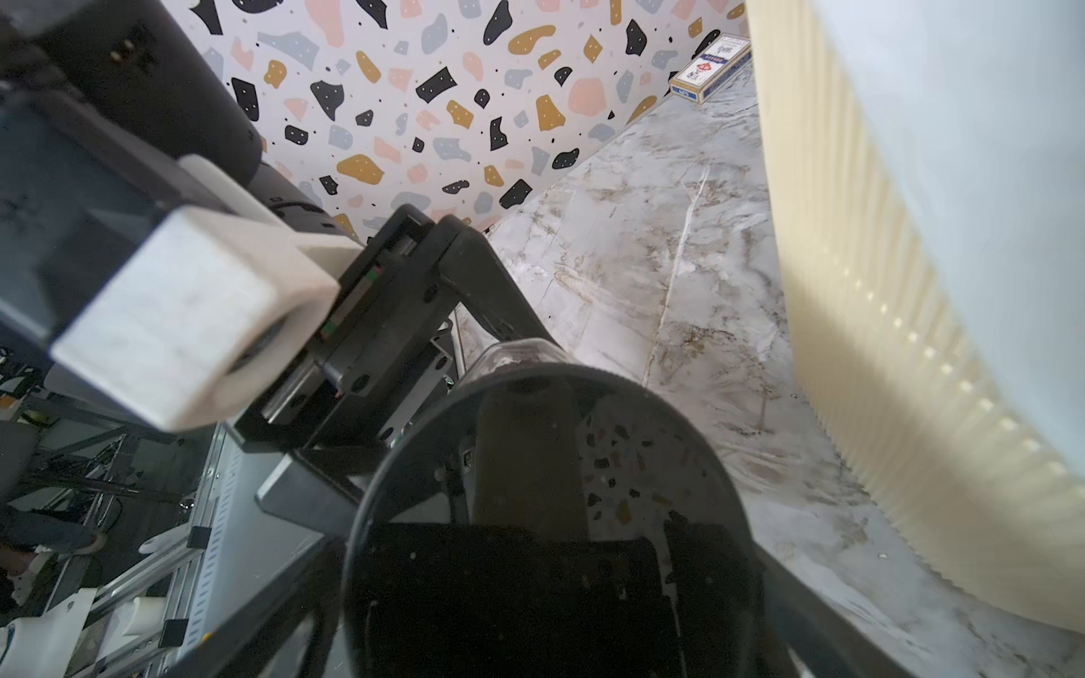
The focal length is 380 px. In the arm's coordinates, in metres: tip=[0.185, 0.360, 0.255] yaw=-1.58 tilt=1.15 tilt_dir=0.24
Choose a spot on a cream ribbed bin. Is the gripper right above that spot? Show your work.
Cream ribbed bin: at (973, 488)
Going straight down, the gripper lands at: (536, 553)
Gap right in the image ≈ 0.115 m
Gap up in the image ≈ 0.022 m
Image right, in the arm's axes = (cos(yaw), sin(yaw)) = (cos(-1.58), sin(-1.58)) = (-0.009, -1.000)
Image up, in the arm's axes = (-sin(yaw), cos(yaw)) = (1.000, -0.009)
Move = gap right · image right + gap up · image up = 0.115 · (-0.009, -1.000) + 0.022 · (1.000, -0.009) = (0.021, -0.115) m
Target = tip + move = (0.185, 0.360) + (0.021, -0.115) = (0.206, 0.245) m
Length of the move = √(0.021² + (-0.115)²) = 0.117 m
Lined up (within 0.02 m)? 0.117 ≥ 0.02, so no
